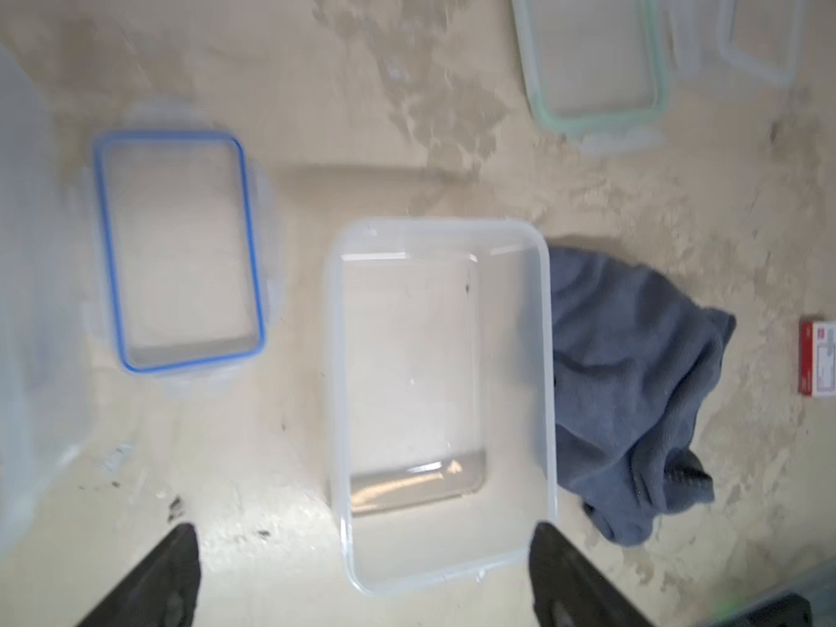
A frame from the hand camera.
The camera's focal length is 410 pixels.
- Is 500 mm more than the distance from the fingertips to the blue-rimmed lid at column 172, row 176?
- yep
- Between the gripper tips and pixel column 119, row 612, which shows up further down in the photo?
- pixel column 119, row 612
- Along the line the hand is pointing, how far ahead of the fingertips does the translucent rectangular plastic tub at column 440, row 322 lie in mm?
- roughly 190 mm
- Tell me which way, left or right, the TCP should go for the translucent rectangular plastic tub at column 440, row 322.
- right
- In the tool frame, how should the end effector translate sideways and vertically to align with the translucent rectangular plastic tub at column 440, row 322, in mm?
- 52 mm to the right, then 50 mm down
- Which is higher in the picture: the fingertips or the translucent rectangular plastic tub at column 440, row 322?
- the translucent rectangular plastic tub at column 440, row 322
